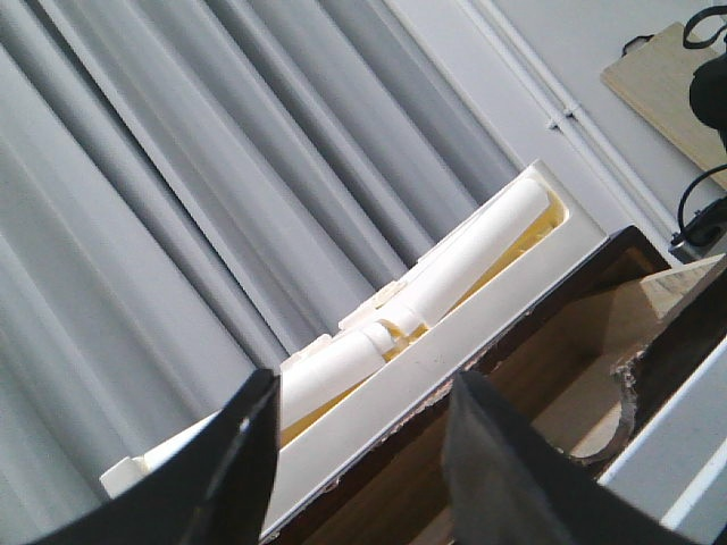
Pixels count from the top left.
Could you estimate how far point (117,152) is from the camera? Roughly is fine. Answer: Approx. 855 millimeters.
between point (573,120) and point (80,262) which is further from camera Answer: Point (573,120).
Report the point-to-point distance between point (117,152) and point (80,262). Roughly is fine. Answer: Approx. 174 millimeters.
Is point (64,351) nearer to the point the photo was taken from than point (485,281)? Write 1 for yes and 0 for no. Answer: 0
depth of point (94,368)
Roughly is fine. Answer: Approx. 745 millimeters.
Please report the distance between the lens and point (661,87). Roughly is fine. Answer: Approx. 1141 millimeters.
